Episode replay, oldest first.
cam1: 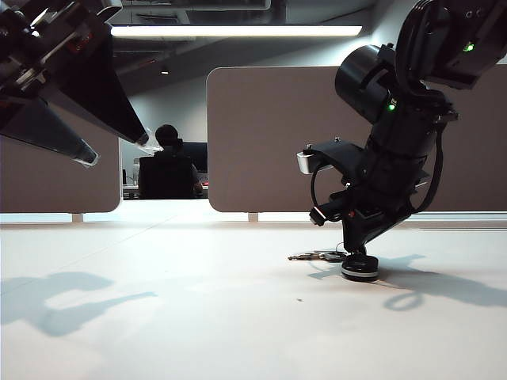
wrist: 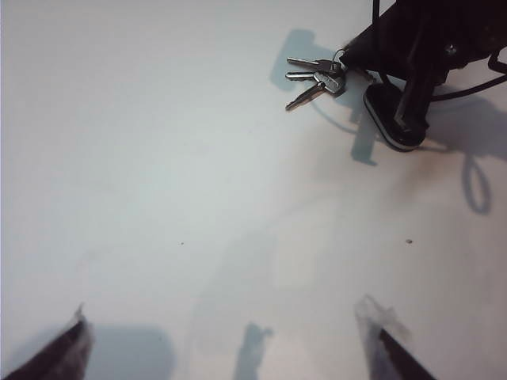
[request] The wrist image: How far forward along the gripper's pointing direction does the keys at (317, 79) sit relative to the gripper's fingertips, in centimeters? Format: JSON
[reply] {"estimate_cm": 26.6}
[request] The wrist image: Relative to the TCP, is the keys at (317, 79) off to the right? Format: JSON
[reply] {"estimate": true}
